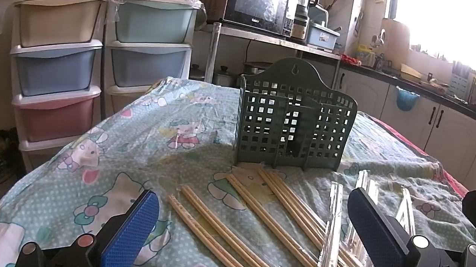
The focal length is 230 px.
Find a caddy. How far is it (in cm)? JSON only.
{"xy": [295, 125], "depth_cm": 33.2}
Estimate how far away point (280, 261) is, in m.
0.180
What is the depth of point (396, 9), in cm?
171.8
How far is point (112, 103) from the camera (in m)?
0.736
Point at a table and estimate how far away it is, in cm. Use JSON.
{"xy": [63, 177], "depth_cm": 21.0}
